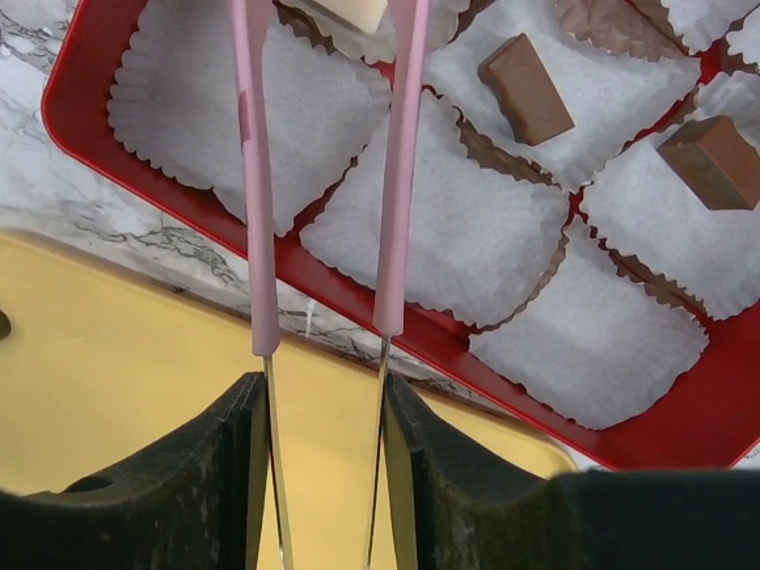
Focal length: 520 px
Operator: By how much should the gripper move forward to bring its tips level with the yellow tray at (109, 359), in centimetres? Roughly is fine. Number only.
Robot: 5
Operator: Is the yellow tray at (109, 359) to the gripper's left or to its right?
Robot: left
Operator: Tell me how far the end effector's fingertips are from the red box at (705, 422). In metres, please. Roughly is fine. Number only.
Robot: 0.15
